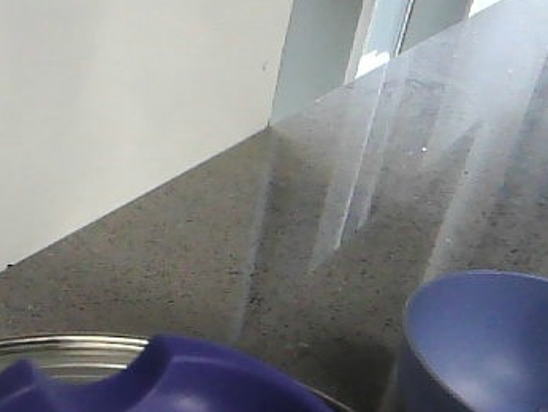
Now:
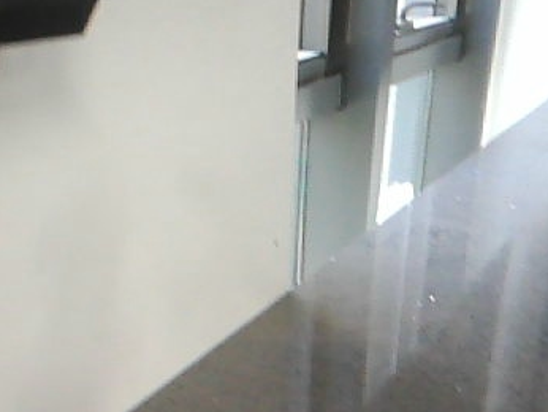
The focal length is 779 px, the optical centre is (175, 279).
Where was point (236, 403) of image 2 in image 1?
[204, 232]
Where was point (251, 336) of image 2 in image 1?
[224, 166]
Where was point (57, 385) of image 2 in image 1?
[0, 182]
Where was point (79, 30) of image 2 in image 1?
out of view
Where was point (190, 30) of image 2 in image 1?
out of view
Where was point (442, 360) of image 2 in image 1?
[432, 212]
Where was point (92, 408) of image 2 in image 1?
[39, 217]
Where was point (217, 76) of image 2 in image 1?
out of view
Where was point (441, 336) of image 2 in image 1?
[431, 188]
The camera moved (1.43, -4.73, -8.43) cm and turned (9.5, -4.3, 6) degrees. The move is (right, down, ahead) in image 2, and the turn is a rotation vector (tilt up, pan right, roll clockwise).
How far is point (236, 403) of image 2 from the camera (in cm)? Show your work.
Match in image 1: (204, 232)
Lens distortion: small
Without the rotation = (204, 232) rotated by (-9.5, 4.3, -6) degrees = (265, 356)
Disparity in y = 356 - 403 = -47 px
Pixels from centre = 356 - 279 = 77 px
Depth = (focal length × move down - pixels from centre × move ahead) / disparity = (779 × (-4.73) - 77 × (-8.43)) / (-47) = (-3684.67 - (-649.11)) / (-47) = -3035.56 / (-47) = 64.6 cm
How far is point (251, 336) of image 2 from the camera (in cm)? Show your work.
Match in image 1: (224, 166)
Lens distortion: small
Without the rotation = (224, 166) rotated by (-9.5, 4.3, -6) degrees = (277, 288)
Disparity in y = 288 - 336 = -48 px
Pixels from centre = 288 - 279 = 9 px
Depth = (focal length × move down - pixels from centre × move ahead) / disparity = (779 × (-4.73) - 9 × (-8.43)) / (-48) = (-3684.67 - (-75.87)) / (-48) = -3608.8 / (-48) = 75.2 cm
